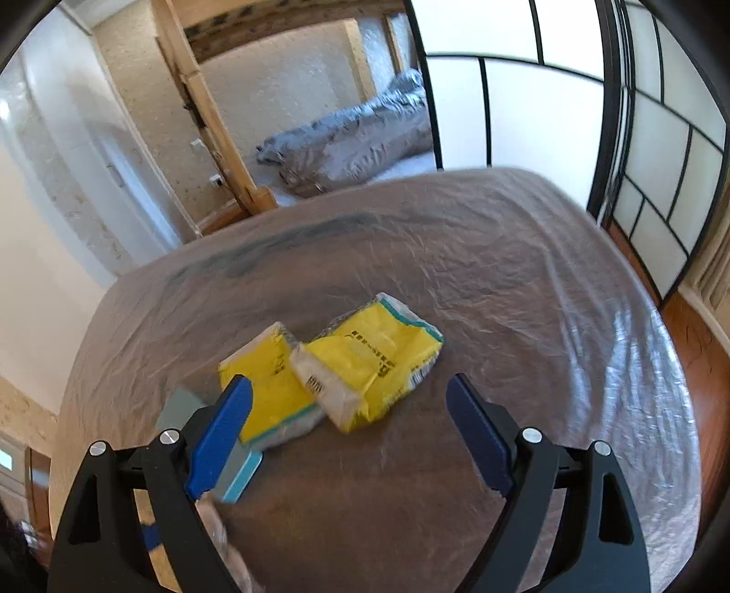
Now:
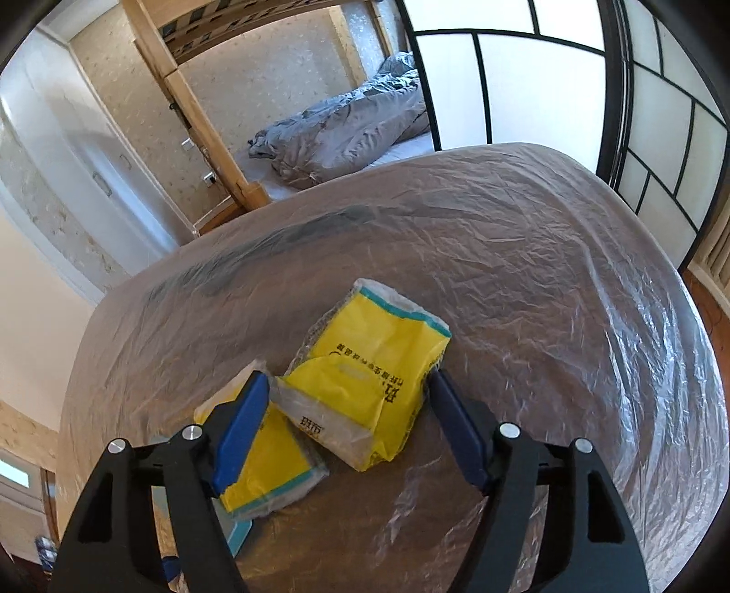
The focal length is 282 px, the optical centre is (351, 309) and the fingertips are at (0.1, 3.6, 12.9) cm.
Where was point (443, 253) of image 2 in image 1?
[430, 251]
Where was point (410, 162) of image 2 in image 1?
[411, 179]
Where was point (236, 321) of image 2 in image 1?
[257, 297]
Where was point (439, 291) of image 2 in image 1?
[424, 277]
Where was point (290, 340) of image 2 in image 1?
[305, 311]
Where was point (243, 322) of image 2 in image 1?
[264, 298]
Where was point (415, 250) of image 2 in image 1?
[408, 247]
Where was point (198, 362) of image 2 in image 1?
[221, 329]
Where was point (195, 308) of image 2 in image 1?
[219, 287]
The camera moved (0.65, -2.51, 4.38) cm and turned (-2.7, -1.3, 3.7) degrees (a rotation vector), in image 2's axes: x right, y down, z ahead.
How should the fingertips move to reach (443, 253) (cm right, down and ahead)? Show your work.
Match in image 1: (430, 251)
Lens distortion: small
With the camera's turn undone = (430, 251) rotated by (2.7, 1.3, -3.7) degrees = (433, 231)
Shift in y = 231 - 253 = -22 px
Pixels from centre = 231 - 309 = -78 px
Depth = (focal length * move down - pixels from centre * move ahead) / shift = (282 * (-2.51) - (-78) * 4.38) / (-22) = (-707.82 - (-341.64)) / (-22) = -366.18 / (-22) = 16.6 cm
Right of the camera ≈ 5.7 cm
Down from the camera ≈ -3.5 cm
From the fingertips = (right, down, depth) - fingertips = (5.7, -3.5, 16.6) - (0.1, 3.6, 12.9) = (5.6, -7.1, 3.7) cm
If I closed now, would that point be between the fingertips? no
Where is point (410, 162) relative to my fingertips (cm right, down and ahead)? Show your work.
Match in image 1: (411, 179)
Lens distortion: too large to triangulate
Depth ≈ 23.0 cm
Right of the camera ≈ 5.4 cm
Down from the camera ≈ -13.6 cm
From the fingertips = (right, down, depth) - fingertips = (5.4, -13.6, 23.0) - (0.1, 3.6, 12.9) = (5.3, -17.2, 10.1) cm
If I closed now, would that point be between the fingertips? no
